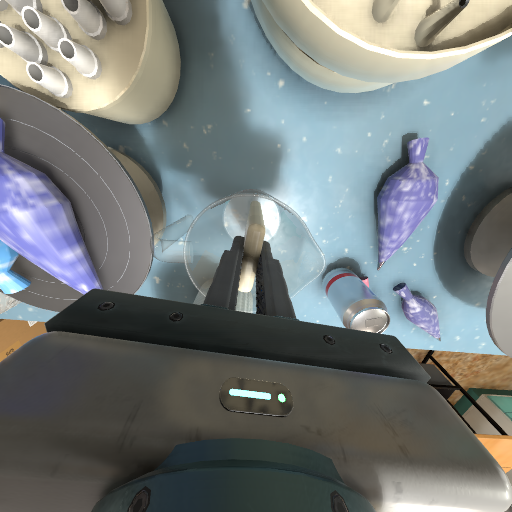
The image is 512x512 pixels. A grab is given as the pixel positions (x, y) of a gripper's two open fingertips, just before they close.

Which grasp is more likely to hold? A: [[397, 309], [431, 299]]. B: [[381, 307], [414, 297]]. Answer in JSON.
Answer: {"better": "A", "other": "finger_hits_object"}

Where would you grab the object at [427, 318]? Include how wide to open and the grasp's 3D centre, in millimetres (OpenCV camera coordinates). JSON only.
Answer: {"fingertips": [[400, 322], [437, 301]], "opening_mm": 82, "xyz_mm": [342, 119, 400]}

